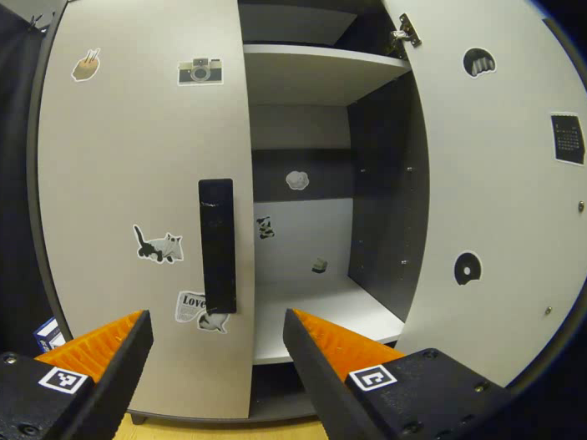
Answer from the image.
**Question:** I'd like the distance from the camera to the point at [53, 135]. Answer in millimetres.
**Answer:** 190 millimetres

**Question:** How much greater is the camera distance to the point at [285, 78] than to the point at [113, 260] (millimetres)?
**Answer:** 94 millimetres

**Question:** Between the point at [53, 135] and the point at [113, 260], how far is it (millimetres)?
**Answer:** 179 millimetres

**Question:** i need the depth for the point at [66, 120]
Answer in millimetres.
**Answer:** 191 millimetres

**Question:** Need to know the nearer one: the point at [268, 199] or the point at [76, 194].
**Answer:** the point at [76, 194]

**Question:** Could you estimate how far the point at [320, 38] is from the camera (millimetres)?
**Answer:** 435 millimetres

**Question:** Give me the direct distance from the point at [66, 120] to the point at [285, 78]. Answer in millimetres.
**Answer:** 294 millimetres

